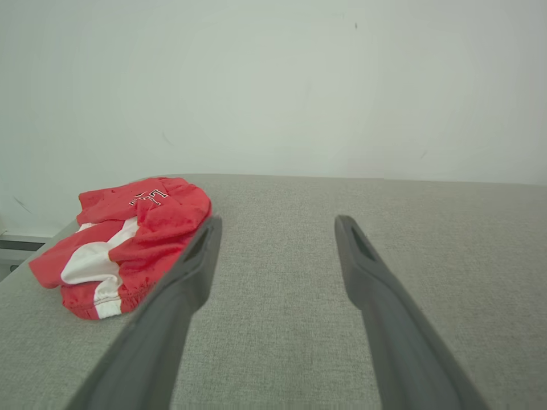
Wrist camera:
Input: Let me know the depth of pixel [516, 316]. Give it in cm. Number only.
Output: 21.6
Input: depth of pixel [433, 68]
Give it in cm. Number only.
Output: 54.2
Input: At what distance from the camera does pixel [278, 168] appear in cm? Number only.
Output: 64.9
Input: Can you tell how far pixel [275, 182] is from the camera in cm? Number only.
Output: 44.6
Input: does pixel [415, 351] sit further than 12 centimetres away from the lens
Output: No
